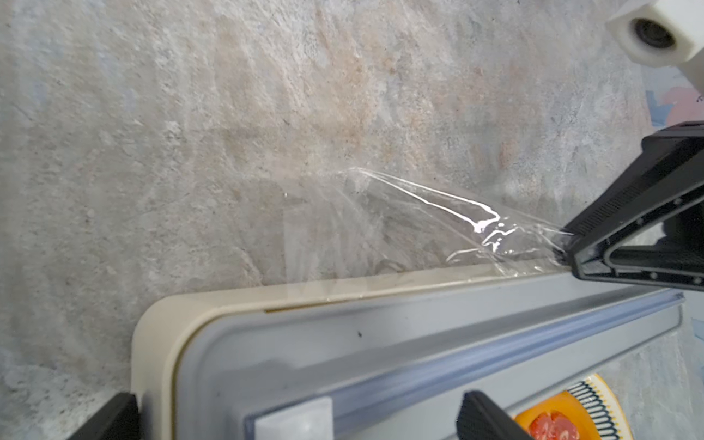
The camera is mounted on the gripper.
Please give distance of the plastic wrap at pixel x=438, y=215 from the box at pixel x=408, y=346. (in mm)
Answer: 128 mm.
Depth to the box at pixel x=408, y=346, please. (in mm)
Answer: 116 mm.
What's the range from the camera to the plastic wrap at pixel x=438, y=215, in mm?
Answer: 233 mm.
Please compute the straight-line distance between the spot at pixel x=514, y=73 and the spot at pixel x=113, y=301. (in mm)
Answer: 320 mm.
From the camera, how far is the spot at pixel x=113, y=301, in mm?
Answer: 116 mm.
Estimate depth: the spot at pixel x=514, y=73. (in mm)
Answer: 313 mm.
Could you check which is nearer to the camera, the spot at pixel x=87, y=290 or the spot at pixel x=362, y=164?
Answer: The spot at pixel x=87, y=290.
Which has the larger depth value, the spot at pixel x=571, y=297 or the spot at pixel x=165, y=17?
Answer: The spot at pixel x=571, y=297.
